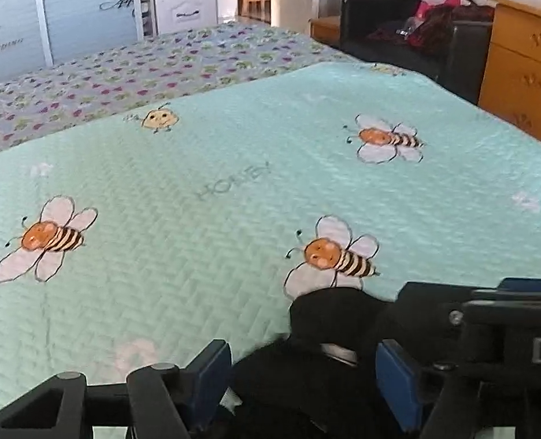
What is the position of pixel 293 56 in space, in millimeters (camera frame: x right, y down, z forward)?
(58, -459, 1138)

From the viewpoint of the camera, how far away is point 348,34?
174.4 cm

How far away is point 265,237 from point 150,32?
2189 millimetres

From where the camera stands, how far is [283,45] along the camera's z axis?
1226 mm

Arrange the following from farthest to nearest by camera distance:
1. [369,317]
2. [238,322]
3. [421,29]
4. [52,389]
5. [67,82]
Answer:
1. [421,29]
2. [67,82]
3. [238,322]
4. [369,317]
5. [52,389]

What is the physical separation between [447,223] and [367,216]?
0.106 m

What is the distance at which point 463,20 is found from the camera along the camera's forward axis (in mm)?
1303

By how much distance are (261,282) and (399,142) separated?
1.285 feet

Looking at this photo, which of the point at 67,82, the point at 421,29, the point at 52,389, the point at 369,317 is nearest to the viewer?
the point at 52,389

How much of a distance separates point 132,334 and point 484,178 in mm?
543

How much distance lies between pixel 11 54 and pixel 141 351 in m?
2.254

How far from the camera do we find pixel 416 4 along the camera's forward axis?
1776 mm

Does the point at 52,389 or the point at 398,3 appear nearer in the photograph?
the point at 52,389

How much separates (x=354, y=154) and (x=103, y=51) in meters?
1.151

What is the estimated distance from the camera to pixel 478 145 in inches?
27.04

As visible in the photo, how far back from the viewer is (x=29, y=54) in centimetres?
195.0

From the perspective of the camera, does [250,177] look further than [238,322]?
Yes

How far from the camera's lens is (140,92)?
0.982 m

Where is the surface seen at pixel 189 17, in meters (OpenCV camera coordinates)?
(-0.485, -1.179, 2.263)

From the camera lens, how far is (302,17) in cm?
265.4

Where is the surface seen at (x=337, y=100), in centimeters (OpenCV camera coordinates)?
(13.6, -24.8, 85.2)

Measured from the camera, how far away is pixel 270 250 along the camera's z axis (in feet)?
1.608
